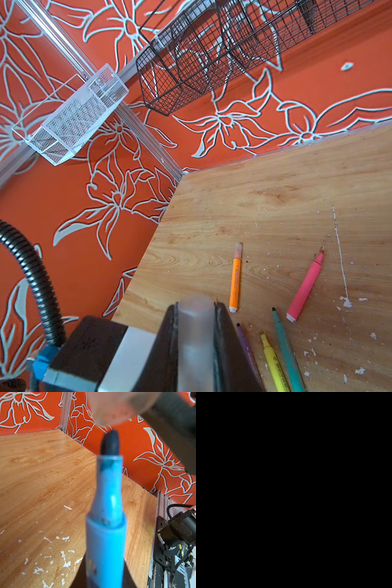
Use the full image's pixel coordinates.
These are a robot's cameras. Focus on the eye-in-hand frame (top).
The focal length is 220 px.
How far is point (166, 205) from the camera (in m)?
0.88
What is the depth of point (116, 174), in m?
0.74
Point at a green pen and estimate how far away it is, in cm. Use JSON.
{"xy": [285, 349], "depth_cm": 32.4}
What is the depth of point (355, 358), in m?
0.28
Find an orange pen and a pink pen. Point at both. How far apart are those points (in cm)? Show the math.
Orange pen: pixel (235, 277), depth ≈ 44.9 cm
Pink pen: pixel (304, 288), depth ≈ 35.8 cm
Gap across the image ≈ 9.9 cm
Depth gap = 44.9 − 35.8 = 9.1 cm
Distance = √(gap across the image² + depth gap²) = √(9.9² + 9.1²) = 13.4 cm
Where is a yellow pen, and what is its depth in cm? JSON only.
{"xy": [272, 362], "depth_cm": 32.3}
